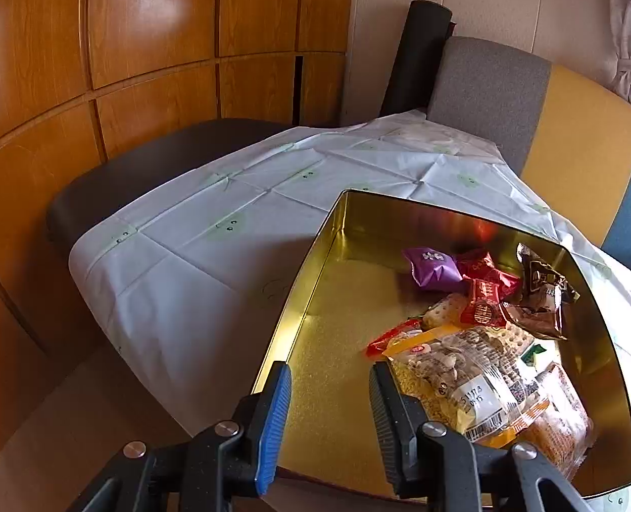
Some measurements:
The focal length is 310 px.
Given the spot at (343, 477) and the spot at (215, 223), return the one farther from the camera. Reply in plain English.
It's the spot at (215, 223).
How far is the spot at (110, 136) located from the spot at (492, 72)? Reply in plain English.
Roughly 113.3 cm in a straight line.
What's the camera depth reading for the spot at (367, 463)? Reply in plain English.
Roughly 16.2 cm.
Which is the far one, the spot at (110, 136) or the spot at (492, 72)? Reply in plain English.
The spot at (492, 72).
